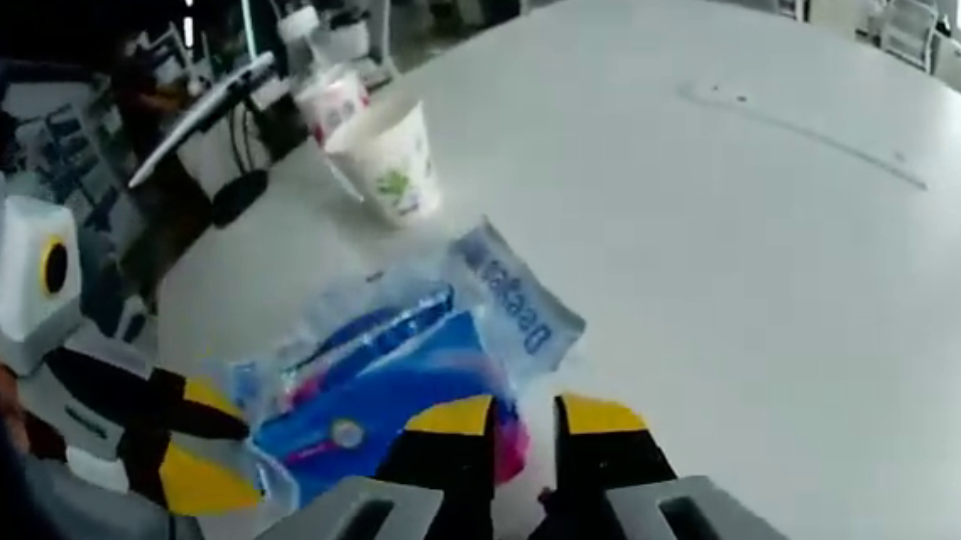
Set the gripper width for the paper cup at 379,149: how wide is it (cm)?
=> Maybe 6.0 cm.
